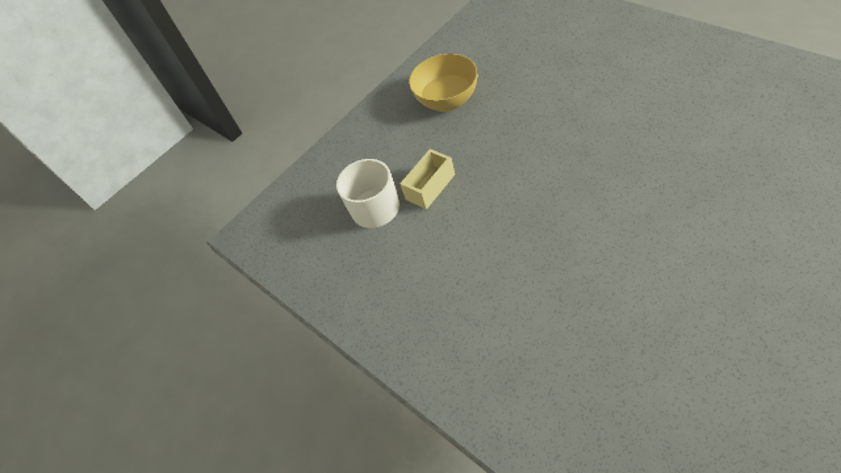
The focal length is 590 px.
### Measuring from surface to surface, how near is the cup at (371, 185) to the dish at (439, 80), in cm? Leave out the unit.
14

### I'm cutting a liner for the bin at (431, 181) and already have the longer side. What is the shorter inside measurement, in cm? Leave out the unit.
3

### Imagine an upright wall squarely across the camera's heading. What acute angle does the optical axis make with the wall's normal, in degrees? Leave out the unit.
53

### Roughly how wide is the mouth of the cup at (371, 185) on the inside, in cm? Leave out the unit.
7

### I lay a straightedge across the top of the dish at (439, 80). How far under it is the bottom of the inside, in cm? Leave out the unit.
3

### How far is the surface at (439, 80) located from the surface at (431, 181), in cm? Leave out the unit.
23

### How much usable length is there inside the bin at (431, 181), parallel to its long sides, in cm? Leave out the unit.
6

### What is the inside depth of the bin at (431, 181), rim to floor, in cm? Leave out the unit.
3

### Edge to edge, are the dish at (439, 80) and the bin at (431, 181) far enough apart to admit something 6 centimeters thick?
yes

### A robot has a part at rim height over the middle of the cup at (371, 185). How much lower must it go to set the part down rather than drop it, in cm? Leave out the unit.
6

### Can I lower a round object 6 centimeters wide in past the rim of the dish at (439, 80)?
yes

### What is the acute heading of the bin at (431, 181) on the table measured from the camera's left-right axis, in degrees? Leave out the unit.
54

